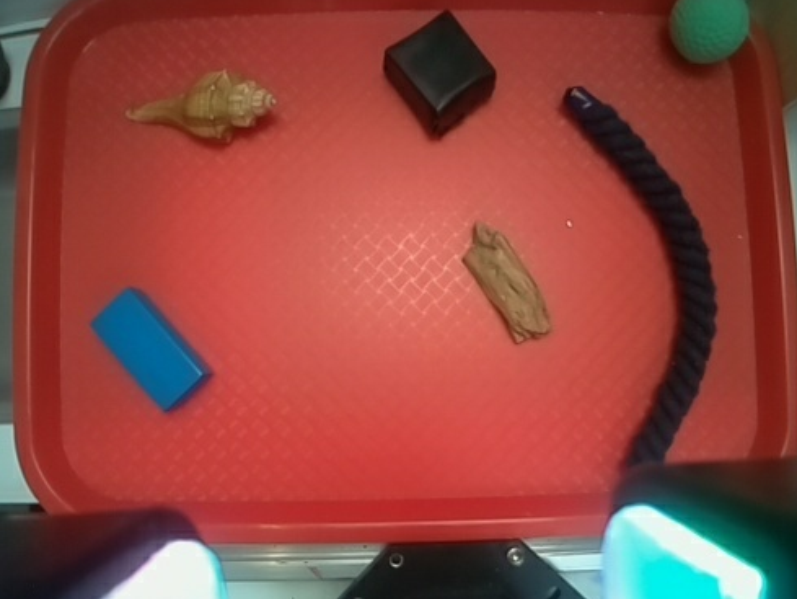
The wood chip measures 2.5 centimeters across.
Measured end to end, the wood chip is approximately 6.2 centimeters.
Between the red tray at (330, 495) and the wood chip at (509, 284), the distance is 14.1 centimeters.
